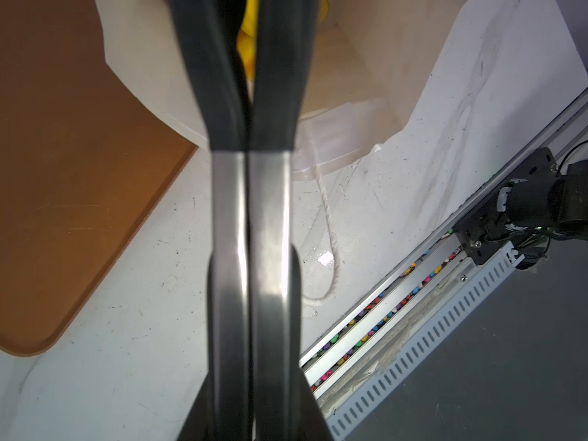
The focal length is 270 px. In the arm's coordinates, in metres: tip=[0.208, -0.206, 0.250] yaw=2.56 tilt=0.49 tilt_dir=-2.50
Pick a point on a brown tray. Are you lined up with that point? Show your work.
Brown tray: pixel (32, 163)
Where the gripper would land: (218, 277)
Error right in the picture ~ -0.192 m
Error up in the picture ~ 0.119 m
Picture right, in the arm's axes = (cos(yaw), sin(yaw)) = (cos(2.56), sin(2.56)) = (-0.836, 0.549)
Picture up, in the arm's axes = (-sin(yaw), cos(yaw)) = (-0.549, -0.836)
Move = error right * picture right + error up * picture up = -0.192 * (-0.836, 0.549) + 0.119 * (-0.549, -0.836) = (0.095, -0.205) m
Goal = tip + move = (0.208, -0.206) + (0.095, -0.205) = (0.303, -0.411) m
Length of the move = sqrt(0.095**2 + (-0.205)**2) = 0.226 m
Lined up (within 0.02 m)? 0.226 >= 0.02, so no
